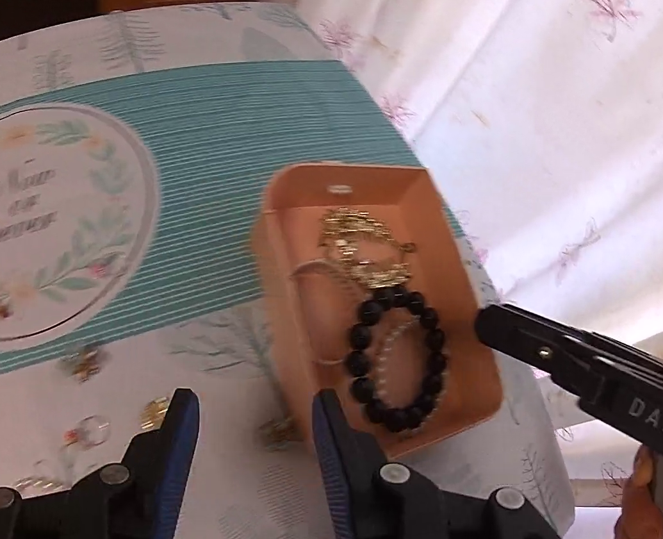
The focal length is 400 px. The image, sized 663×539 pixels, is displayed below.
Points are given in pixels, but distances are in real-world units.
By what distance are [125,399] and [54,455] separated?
0.05 metres

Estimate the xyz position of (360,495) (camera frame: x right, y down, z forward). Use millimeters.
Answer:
(8, 50, 77)

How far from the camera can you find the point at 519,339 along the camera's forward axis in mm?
161

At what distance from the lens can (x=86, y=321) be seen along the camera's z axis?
0.628ft

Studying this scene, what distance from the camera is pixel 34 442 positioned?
5.93 inches

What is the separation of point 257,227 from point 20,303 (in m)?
0.15

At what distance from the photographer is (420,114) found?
57.2cm

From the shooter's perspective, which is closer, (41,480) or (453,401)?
(41,480)

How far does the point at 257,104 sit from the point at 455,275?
0.703ft

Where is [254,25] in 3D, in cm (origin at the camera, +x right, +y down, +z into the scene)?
(-7.4, -27.9, 37.9)

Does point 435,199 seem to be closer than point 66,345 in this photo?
No

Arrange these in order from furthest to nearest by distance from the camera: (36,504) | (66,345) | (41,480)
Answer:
(66,345)
(41,480)
(36,504)

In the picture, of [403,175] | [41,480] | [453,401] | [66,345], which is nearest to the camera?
[41,480]

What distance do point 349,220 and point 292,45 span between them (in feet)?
0.78

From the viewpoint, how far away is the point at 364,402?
0.700 ft

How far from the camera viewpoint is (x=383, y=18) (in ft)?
1.54

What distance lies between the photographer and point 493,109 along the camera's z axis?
1.205 ft

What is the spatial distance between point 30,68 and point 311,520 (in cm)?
42.9

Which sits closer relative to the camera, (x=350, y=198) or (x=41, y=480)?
(x=41, y=480)

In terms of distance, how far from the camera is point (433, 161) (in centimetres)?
46.1

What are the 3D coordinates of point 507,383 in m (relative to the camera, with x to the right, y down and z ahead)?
(0.147, 0.089, 0.291)

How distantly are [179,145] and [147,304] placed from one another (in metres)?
0.13

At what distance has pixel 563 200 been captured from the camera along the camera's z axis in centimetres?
37.3
